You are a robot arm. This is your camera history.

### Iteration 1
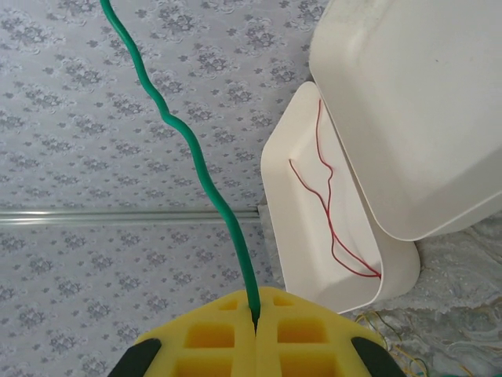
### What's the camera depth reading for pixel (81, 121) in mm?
~555 millimetres

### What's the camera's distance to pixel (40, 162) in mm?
~620 millimetres


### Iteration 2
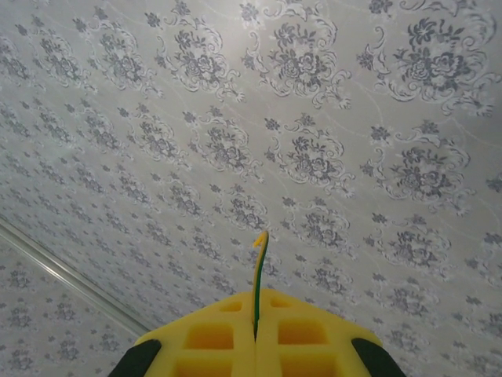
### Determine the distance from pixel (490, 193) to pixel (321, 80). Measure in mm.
~150 millimetres

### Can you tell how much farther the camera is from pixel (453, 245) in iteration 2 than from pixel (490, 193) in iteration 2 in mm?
~40 millimetres

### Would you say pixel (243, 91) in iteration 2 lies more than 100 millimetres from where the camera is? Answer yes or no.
yes


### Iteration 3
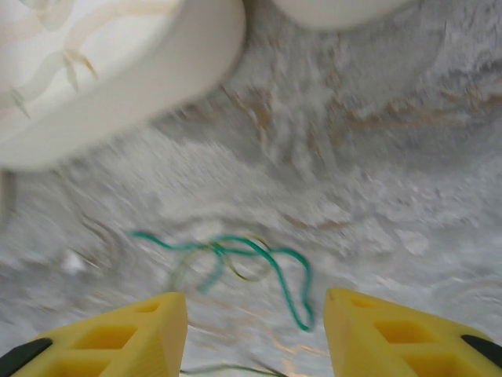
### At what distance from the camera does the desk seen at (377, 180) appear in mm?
~169 millimetres

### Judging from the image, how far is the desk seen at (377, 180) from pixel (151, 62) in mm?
~134 millimetres

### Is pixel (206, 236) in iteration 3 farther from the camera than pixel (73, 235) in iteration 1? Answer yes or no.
no

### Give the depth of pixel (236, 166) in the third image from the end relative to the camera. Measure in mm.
~758 millimetres

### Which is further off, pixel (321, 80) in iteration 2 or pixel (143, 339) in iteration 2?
pixel (321, 80) in iteration 2

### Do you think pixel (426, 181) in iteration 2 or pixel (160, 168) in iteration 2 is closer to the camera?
pixel (426, 181) in iteration 2

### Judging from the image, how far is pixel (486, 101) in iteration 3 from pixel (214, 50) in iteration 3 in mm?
~145 millimetres

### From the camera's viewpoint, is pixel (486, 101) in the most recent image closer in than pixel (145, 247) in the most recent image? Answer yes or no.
yes

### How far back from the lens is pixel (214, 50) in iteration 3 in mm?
~174 millimetres

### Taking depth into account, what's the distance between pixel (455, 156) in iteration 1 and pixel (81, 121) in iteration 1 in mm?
~588 millimetres

